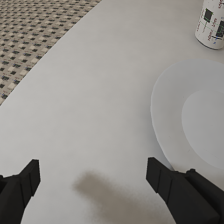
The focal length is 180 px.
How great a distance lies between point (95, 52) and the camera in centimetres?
29.8

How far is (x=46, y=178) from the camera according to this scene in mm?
181

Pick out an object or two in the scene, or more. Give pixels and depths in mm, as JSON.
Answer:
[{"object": "can", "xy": [215, 22], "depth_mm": 268}, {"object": "plate", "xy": [217, 127], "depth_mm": 217}]

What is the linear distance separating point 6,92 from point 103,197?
5.341ft

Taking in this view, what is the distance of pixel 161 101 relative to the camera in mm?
218

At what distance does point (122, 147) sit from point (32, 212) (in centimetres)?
12.3

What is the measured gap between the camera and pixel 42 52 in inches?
70.11

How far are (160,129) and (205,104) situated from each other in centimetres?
9.5

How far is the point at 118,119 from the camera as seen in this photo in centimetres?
22.6

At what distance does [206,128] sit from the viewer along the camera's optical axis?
8.49 inches

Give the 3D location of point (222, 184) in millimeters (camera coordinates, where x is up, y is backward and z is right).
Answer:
(-78, -167, 126)

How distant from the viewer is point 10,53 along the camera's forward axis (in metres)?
1.791

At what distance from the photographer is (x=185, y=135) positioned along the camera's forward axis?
210 mm

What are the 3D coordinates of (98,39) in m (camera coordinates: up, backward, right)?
(0.133, -0.319, -0.022)

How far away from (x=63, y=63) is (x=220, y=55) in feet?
0.979
